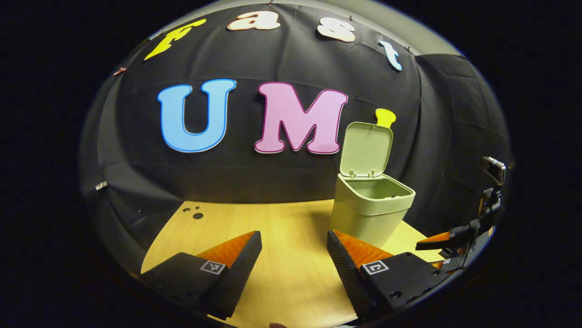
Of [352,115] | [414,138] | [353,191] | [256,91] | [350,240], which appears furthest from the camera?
[414,138]

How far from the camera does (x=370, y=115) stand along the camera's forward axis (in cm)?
55.7

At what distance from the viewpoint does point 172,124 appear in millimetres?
382

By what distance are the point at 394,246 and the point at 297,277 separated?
1.320 ft

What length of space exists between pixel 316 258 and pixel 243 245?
1.338ft

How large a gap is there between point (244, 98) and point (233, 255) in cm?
50.0

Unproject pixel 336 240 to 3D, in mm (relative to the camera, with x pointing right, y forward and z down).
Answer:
(43, 119, 79)

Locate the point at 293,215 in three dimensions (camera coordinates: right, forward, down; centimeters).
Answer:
(0.9, 64.2, 25.1)

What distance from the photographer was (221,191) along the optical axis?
62.1 centimetres

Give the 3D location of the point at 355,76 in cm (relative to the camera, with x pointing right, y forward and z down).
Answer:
(28.1, 47.6, -45.6)

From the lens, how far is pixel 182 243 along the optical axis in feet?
1.174

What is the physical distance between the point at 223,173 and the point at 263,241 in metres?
0.349

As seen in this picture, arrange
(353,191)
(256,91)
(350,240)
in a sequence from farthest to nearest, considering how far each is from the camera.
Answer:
(256,91), (353,191), (350,240)

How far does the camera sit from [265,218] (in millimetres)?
608

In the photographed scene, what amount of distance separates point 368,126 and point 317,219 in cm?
48.6

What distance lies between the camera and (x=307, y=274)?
325 mm

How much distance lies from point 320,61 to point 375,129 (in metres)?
0.369

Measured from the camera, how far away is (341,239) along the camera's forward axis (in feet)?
0.392

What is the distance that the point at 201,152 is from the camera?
1.603ft

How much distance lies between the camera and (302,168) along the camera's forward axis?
0.625 metres

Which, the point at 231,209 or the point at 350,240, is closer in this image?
the point at 350,240

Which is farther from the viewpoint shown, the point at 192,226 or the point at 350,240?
the point at 192,226
